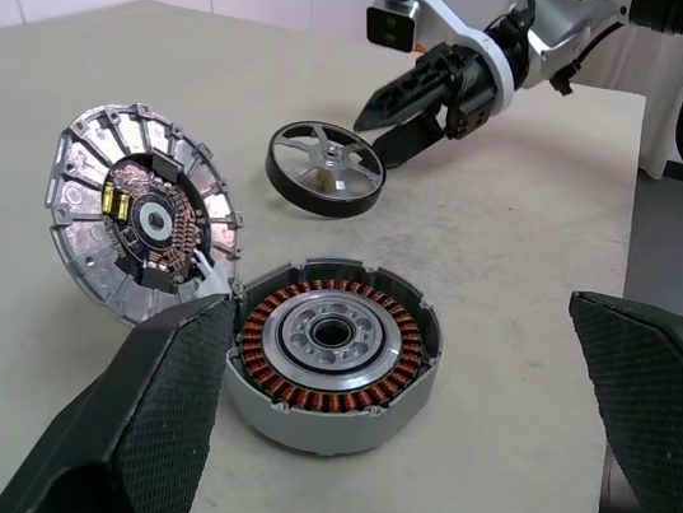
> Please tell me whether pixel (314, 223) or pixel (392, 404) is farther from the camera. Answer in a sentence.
That's pixel (314, 223).
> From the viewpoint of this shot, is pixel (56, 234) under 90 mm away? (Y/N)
N
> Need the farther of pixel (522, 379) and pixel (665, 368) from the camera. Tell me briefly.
Probably pixel (522, 379).
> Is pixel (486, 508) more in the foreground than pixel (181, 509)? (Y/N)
N
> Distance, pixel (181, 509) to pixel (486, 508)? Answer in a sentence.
It comes to 112 mm.
